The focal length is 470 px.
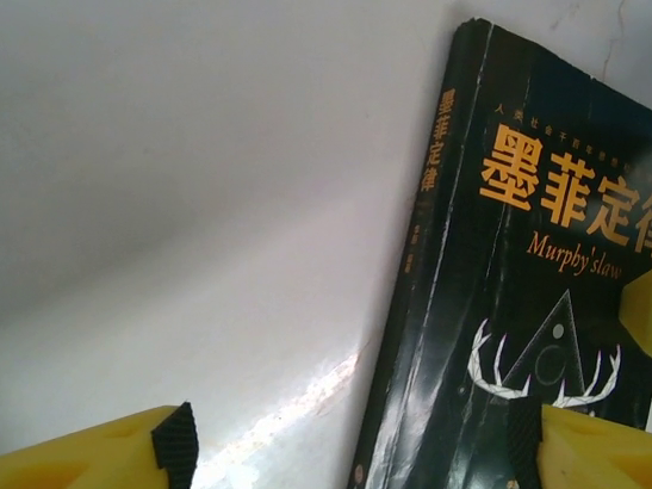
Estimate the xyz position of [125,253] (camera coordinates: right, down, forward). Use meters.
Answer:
(-0.059, 0.003, 0.140)

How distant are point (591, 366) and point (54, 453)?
7.92 inches

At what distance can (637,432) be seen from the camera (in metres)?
0.07

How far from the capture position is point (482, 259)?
0.17 metres

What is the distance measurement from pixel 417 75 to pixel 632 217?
115 mm

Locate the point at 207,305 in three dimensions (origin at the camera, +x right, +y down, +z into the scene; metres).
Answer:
(-0.037, 0.020, 0.150)

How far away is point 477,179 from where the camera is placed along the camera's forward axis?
0.17m

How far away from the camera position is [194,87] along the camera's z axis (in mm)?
144

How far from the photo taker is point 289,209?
0.16 meters

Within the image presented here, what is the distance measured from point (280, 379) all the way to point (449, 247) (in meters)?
0.08

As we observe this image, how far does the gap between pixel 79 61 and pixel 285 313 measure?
96mm

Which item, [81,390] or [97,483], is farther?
[81,390]

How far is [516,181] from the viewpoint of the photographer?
17.5 cm

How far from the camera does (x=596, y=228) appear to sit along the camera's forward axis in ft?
0.63

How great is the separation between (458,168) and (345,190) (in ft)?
0.14

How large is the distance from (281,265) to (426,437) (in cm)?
8.2

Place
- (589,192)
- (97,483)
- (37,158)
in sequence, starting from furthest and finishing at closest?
(589,192), (37,158), (97,483)

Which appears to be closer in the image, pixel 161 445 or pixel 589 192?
pixel 161 445

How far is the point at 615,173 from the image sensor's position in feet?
0.64

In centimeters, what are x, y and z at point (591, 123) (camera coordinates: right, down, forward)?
(10.9, -5.0, 18.7)

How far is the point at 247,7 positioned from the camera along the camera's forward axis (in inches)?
5.85

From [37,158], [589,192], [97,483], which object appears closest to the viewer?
[97,483]

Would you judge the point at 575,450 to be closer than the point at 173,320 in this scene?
Yes
